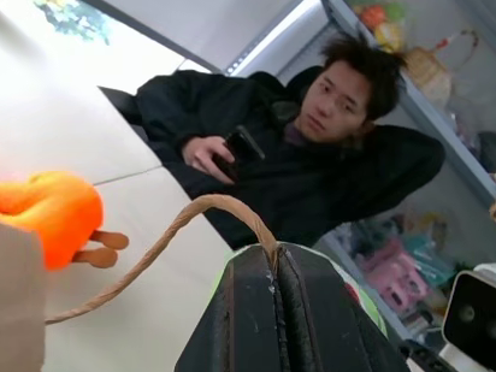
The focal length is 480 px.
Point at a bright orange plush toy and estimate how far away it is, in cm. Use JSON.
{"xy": [57, 206], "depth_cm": 35.5}
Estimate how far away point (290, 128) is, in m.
1.121
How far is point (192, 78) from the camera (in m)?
1.075
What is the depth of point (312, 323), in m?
0.068
